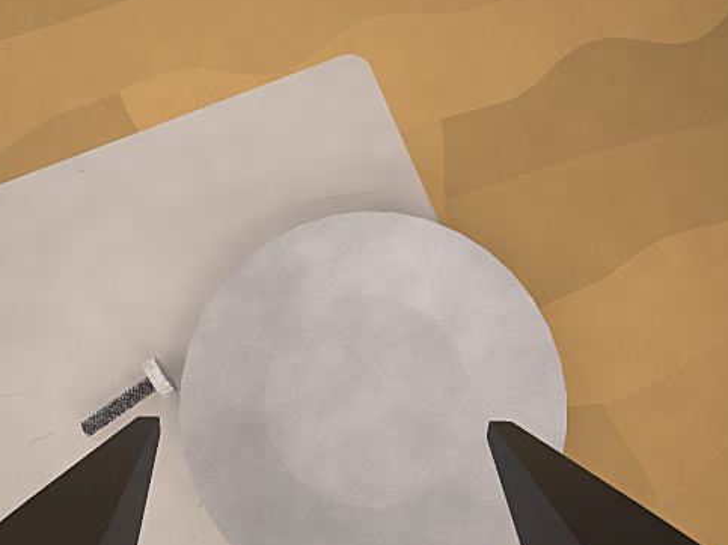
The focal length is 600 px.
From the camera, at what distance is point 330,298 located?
0.288m

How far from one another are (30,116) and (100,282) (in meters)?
0.089

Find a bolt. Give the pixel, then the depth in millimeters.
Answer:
(133, 396), 259 millimeters

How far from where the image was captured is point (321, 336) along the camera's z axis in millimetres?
286

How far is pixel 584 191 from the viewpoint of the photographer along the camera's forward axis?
0.323m

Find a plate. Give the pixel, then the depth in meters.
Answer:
(367, 408), 0.288 meters

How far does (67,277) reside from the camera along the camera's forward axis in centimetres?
26.8

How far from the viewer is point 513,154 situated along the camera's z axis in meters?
0.317

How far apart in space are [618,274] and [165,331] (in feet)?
0.746

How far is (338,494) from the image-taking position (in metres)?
0.282

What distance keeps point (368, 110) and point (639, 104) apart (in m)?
0.143

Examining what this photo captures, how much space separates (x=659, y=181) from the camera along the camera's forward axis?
0.332 metres

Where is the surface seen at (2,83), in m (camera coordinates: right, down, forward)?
(-0.176, -0.092, 0.268)

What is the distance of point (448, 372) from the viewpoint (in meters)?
0.297

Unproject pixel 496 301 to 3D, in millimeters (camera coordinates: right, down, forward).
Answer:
(60, 14, 292)
